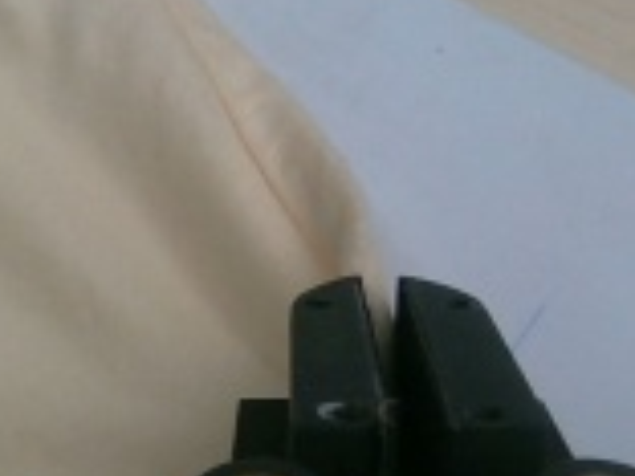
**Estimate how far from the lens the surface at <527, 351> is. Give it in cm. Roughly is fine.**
I'd estimate 12 centimeters.

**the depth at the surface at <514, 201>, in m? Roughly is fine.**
Estimated at 0.14 meters.

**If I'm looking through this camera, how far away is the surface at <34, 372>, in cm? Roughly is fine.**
Around 10 centimeters.

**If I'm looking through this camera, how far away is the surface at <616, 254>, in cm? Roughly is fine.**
Roughly 14 centimeters from the viewpoint.

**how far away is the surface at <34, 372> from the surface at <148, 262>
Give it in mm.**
Just about 19 millimeters.

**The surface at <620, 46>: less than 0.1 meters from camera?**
No

